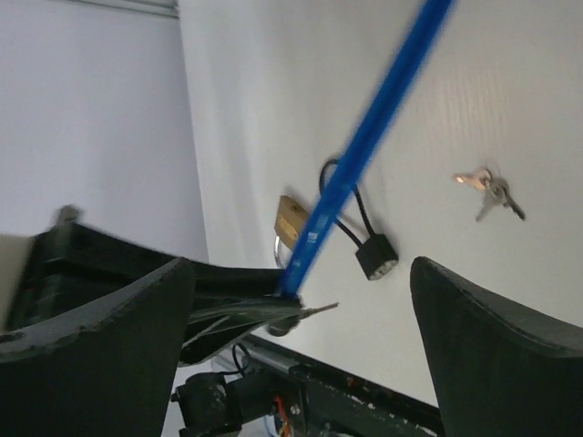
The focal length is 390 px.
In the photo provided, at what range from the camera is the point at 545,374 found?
6.4 centimetres

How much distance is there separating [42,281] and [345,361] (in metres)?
0.341

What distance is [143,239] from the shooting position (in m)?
0.827

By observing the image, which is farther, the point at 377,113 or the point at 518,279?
the point at 518,279

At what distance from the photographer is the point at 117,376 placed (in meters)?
0.090

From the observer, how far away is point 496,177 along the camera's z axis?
0.265 metres

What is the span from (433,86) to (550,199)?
12.3 centimetres

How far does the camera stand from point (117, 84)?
2.711 ft

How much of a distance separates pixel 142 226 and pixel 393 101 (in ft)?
2.516

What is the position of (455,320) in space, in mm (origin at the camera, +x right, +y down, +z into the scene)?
(44, 27, 103)

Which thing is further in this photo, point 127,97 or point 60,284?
point 127,97

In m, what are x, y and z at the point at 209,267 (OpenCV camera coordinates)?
(-0.043, 0.026, 0.208)

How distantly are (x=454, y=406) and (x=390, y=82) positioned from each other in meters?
0.111

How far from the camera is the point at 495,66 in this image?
258mm

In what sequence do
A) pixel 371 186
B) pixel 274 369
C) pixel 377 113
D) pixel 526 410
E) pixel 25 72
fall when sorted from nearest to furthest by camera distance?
pixel 526 410 < pixel 377 113 < pixel 371 186 < pixel 274 369 < pixel 25 72

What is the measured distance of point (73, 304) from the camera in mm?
169

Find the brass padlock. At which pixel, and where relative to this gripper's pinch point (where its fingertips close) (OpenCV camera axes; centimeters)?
[288, 217], offset (-0.7, -2.0, 33.5)

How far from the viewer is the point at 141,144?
0.841 m
